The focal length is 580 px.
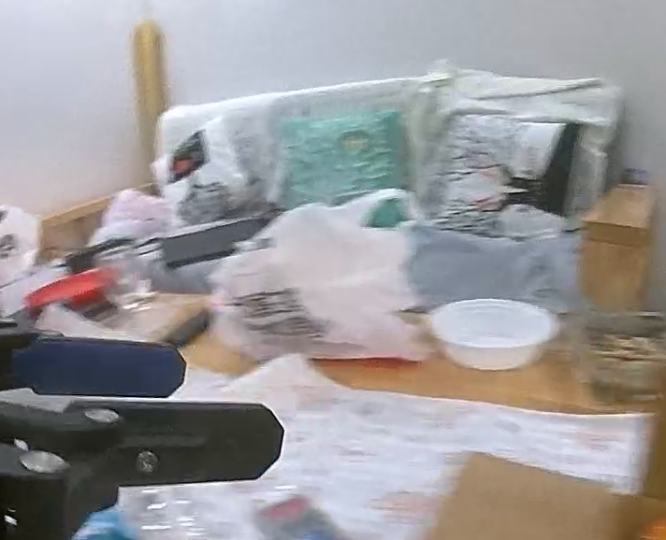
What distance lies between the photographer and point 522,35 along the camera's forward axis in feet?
5.48

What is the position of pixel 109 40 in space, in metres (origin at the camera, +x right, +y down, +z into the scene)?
(-0.977, -1.057, 2.264)

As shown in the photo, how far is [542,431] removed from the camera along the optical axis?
0.46m

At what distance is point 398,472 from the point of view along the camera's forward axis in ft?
1.42

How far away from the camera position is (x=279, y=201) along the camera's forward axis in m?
2.06

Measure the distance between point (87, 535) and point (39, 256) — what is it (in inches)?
71.27

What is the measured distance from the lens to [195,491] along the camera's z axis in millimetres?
435

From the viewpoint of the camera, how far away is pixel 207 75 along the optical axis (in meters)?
2.33

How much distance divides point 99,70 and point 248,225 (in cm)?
109.0

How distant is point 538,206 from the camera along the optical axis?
1.54m

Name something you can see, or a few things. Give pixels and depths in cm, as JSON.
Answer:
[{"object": "dark packet", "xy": [322, 532], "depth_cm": 36.3}]

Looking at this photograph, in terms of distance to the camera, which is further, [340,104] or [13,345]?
[340,104]

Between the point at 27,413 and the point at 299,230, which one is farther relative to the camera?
the point at 299,230

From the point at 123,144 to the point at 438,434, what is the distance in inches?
90.52

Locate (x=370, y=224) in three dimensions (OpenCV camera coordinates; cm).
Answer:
(4.0, -5.0, 63.2)

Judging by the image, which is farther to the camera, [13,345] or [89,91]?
[89,91]

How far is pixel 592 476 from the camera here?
397 millimetres

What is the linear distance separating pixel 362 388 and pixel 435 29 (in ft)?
5.19
